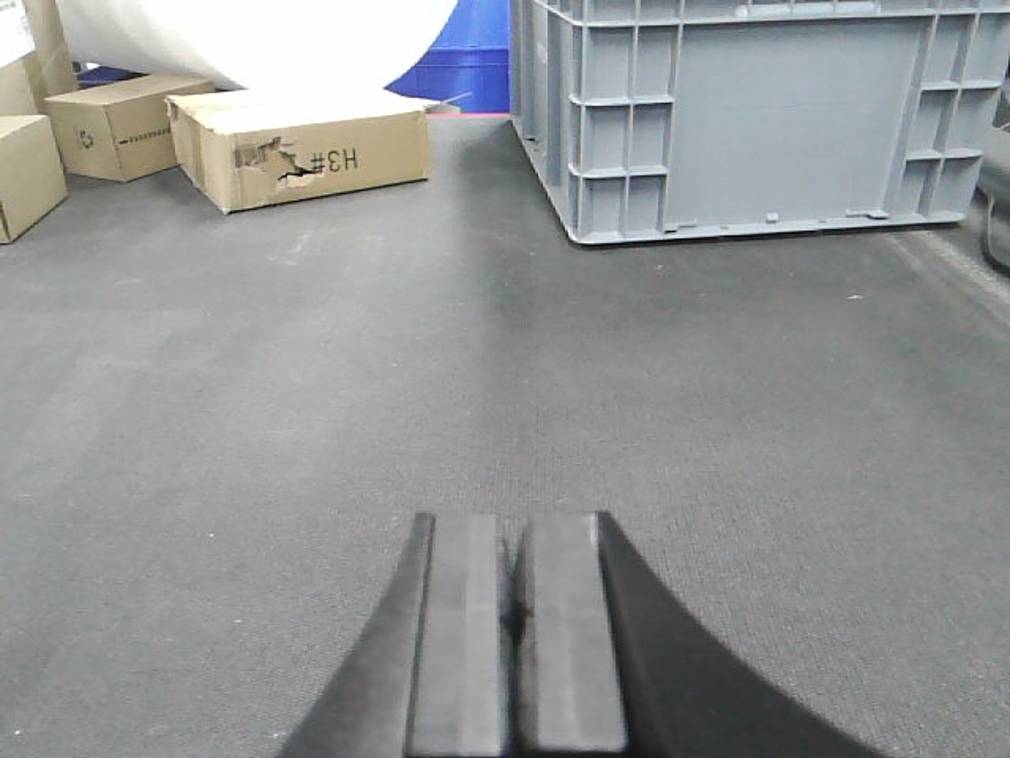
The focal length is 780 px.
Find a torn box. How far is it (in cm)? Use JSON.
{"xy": [299, 147], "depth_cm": 89.0}
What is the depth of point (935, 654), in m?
0.338
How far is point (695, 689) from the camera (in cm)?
7.5
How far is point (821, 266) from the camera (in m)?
0.714
